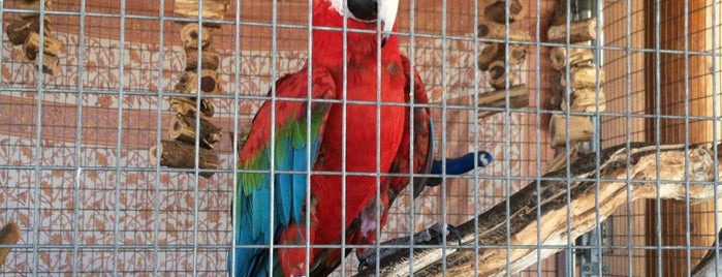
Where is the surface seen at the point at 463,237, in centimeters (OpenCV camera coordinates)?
(20, 19, 157)

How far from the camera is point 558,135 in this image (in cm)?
215

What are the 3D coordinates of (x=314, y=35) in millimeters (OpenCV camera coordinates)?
(-96, -212, 1655)

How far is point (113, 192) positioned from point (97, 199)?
0.07m

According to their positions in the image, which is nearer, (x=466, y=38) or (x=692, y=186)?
(x=466, y=38)

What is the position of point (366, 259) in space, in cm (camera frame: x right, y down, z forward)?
(1, 25, 167)

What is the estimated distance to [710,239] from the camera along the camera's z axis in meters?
1.99

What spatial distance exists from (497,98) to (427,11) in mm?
427

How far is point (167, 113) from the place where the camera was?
250cm

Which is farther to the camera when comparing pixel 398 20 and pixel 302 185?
pixel 398 20

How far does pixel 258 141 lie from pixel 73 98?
983 mm

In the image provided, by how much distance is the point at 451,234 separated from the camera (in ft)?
5.13

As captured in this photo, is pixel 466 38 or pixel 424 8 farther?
pixel 424 8

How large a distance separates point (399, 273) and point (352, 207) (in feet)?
0.74

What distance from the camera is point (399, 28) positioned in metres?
2.49

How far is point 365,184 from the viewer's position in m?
1.66

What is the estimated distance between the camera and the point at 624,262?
88.9 inches

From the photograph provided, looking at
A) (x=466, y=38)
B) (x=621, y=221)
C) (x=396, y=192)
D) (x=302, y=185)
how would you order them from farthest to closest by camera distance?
(x=621, y=221), (x=396, y=192), (x=302, y=185), (x=466, y=38)

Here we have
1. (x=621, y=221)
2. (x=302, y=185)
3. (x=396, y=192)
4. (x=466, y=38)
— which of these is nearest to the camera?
(x=466, y=38)

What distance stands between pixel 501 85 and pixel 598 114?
1.20m

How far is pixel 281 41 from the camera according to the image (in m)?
2.48

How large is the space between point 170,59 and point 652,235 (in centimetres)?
148

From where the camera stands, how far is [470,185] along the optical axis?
253 centimetres
